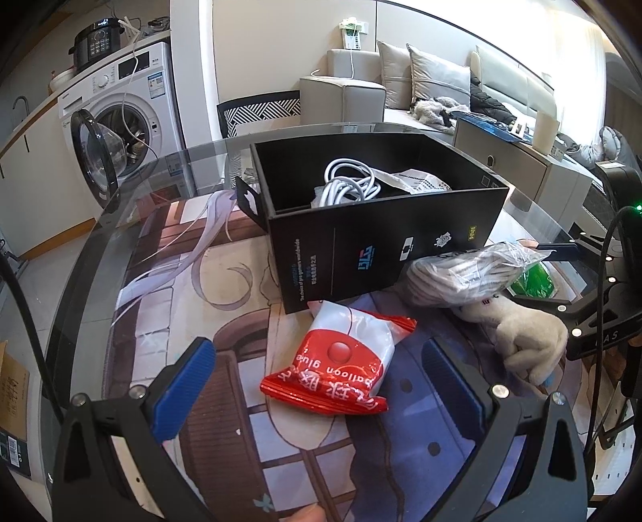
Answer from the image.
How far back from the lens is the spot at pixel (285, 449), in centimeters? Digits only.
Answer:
9.8
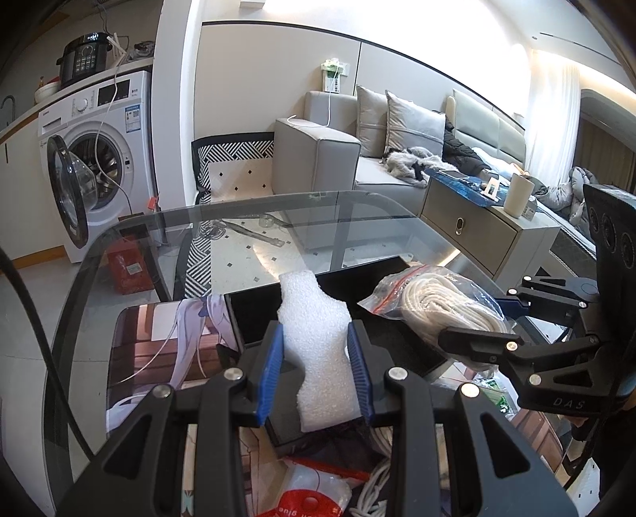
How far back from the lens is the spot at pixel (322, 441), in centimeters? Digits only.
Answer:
16.0
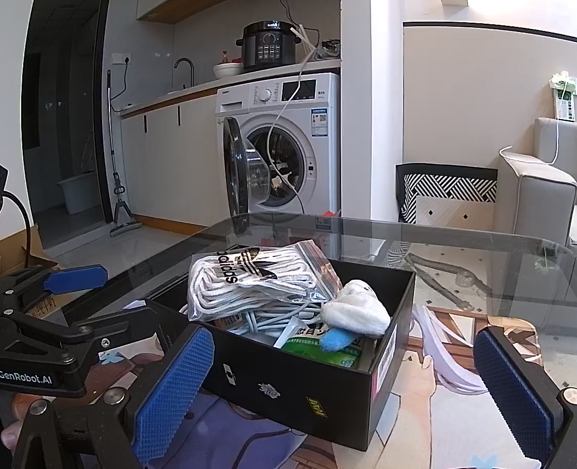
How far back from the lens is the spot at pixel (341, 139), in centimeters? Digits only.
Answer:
118.1
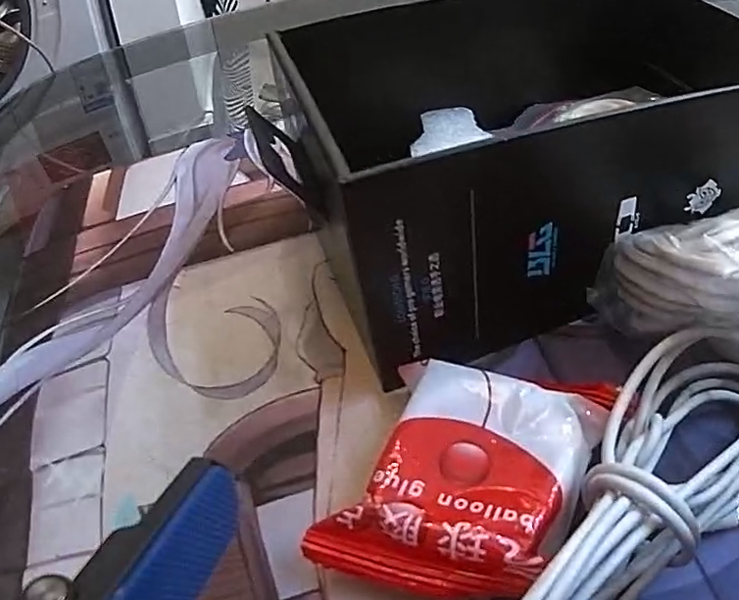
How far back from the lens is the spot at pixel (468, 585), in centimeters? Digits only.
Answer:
11.8
